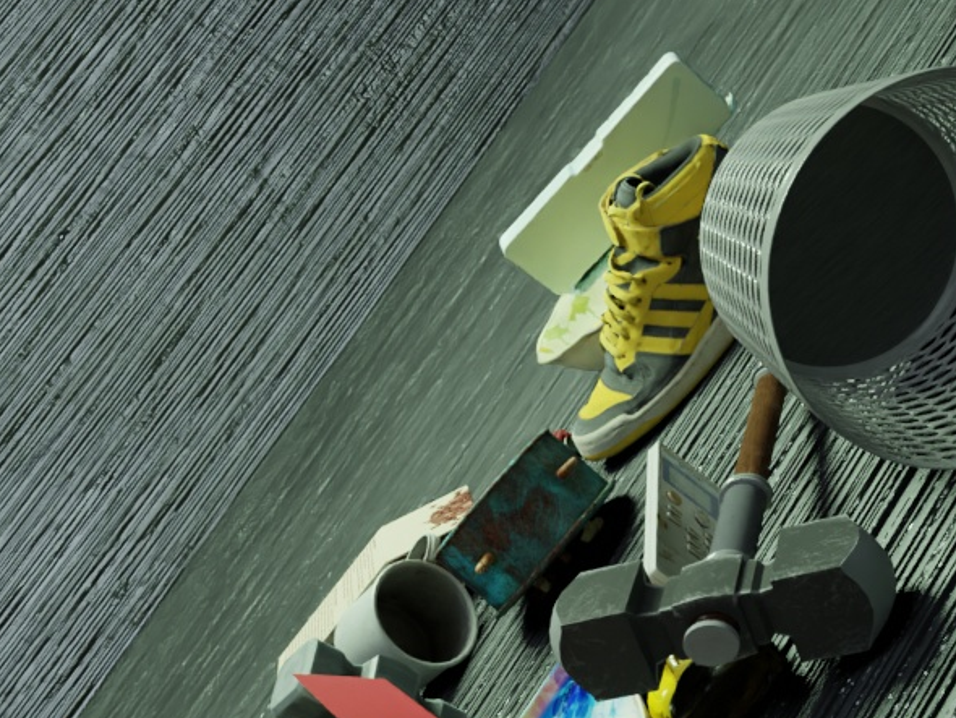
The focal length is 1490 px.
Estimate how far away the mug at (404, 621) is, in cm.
107.7
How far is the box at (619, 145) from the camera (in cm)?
114.4
